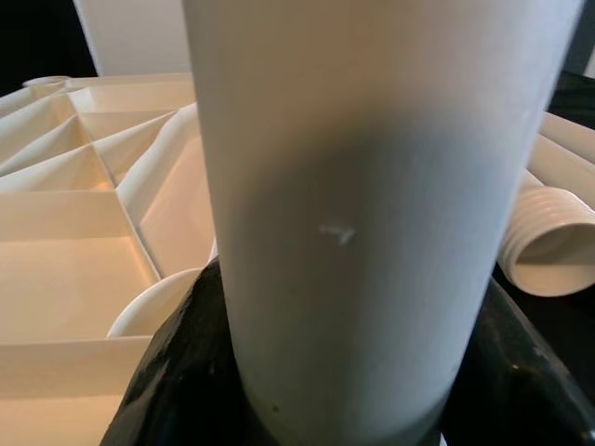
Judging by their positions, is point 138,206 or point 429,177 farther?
point 138,206

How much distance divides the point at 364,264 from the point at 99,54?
606 millimetres

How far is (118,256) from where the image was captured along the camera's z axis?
8.20 inches

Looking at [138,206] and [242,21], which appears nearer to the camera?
[242,21]

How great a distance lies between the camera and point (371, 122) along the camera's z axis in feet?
0.146

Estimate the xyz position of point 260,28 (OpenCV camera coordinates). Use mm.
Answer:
(-4, -22, 44)

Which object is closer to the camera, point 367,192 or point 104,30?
point 367,192

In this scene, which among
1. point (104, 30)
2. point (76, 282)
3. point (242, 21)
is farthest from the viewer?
point (104, 30)

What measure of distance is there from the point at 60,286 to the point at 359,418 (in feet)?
0.628

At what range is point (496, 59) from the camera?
43mm

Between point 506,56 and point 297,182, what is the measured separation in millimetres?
29

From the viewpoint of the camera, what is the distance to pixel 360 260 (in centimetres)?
5.2

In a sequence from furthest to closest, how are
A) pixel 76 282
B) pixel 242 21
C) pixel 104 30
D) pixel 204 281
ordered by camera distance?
pixel 104 30, pixel 76 282, pixel 204 281, pixel 242 21

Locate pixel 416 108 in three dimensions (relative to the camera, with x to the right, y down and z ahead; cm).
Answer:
(1.4, -1.3, 4.4)

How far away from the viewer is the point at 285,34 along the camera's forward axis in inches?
1.68

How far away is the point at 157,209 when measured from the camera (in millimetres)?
246

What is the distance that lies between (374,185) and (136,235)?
0.205 meters

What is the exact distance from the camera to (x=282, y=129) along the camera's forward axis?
4.7 centimetres

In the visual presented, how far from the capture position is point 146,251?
210mm

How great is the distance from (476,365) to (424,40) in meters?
0.047

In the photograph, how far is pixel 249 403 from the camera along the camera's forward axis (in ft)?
0.197

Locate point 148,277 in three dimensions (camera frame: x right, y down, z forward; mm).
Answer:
(-76, 30, 191)

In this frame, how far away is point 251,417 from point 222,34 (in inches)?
2.28
